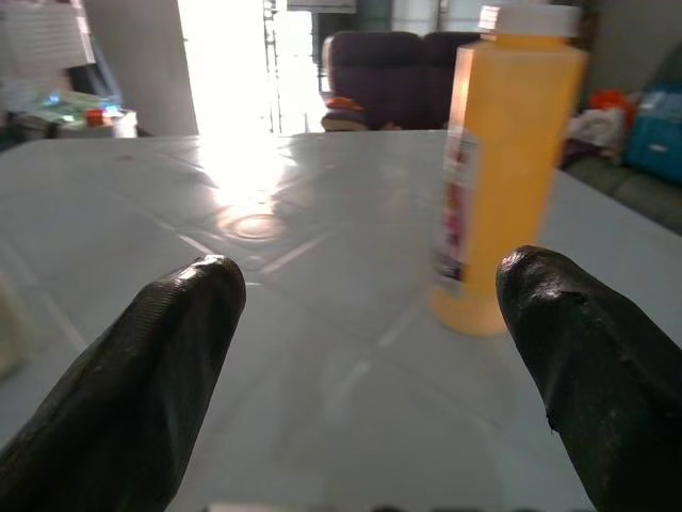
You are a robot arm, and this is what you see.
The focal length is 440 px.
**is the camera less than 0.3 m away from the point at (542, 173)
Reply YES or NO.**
YES

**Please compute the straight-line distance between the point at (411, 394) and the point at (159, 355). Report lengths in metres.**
0.166 m

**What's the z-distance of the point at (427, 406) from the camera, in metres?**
0.202 m

